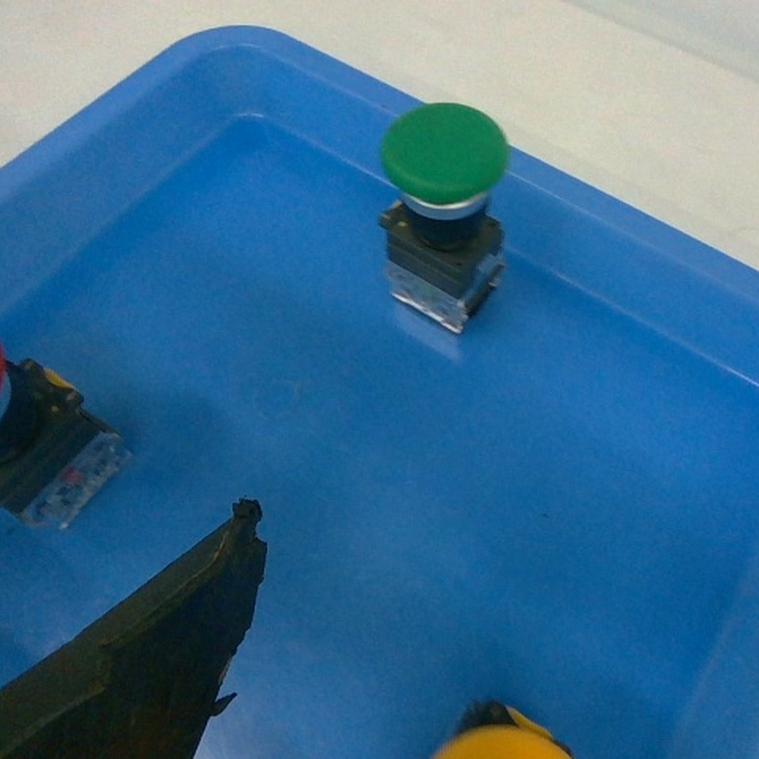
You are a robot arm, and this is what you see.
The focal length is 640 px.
How far would my fingertips travel in a straight line to get to the shallow blue tray in cm?
11.4
